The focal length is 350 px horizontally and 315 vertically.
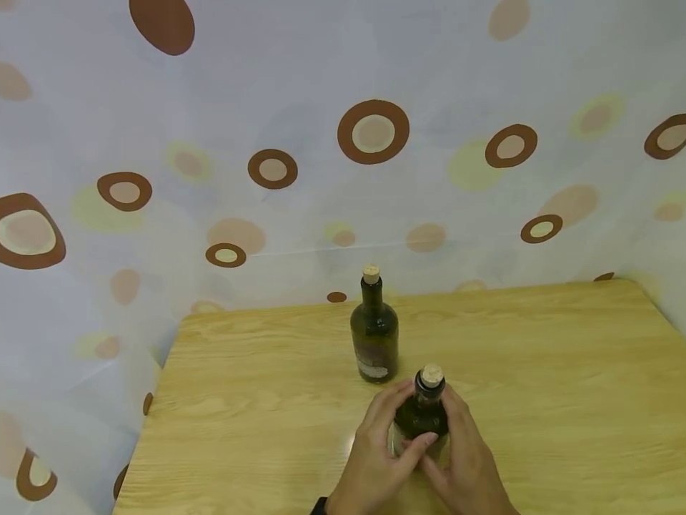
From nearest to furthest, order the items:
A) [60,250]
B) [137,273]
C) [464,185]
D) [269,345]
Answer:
[60,250] → [464,185] → [137,273] → [269,345]

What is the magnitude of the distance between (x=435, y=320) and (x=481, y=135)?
16.20 inches

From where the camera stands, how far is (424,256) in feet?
2.271

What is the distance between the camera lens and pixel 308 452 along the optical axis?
575 mm

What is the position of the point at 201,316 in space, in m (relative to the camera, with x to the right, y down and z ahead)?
(-0.321, 0.148, 0.800)

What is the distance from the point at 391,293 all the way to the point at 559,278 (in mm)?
354

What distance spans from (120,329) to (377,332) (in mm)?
446

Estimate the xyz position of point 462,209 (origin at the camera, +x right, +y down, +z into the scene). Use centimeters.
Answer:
(20.6, -9.2, 61.1)

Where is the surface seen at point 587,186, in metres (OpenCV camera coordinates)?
(0.403, -0.129, 0.584)

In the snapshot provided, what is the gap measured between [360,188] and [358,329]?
0.803ft

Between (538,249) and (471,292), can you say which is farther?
(471,292)

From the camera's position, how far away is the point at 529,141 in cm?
52.1

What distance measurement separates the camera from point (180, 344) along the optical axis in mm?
750

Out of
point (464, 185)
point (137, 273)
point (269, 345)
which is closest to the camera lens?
point (464, 185)

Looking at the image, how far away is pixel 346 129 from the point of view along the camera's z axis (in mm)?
492

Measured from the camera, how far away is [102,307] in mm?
592

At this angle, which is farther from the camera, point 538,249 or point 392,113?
point 538,249

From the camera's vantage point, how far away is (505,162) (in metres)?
0.541

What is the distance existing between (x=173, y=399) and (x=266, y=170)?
0.503 metres

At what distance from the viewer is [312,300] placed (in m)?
0.789

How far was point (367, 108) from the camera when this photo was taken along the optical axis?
1.565 feet

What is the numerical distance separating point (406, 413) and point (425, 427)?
0.026 m

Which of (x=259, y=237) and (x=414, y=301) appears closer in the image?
(x=259, y=237)
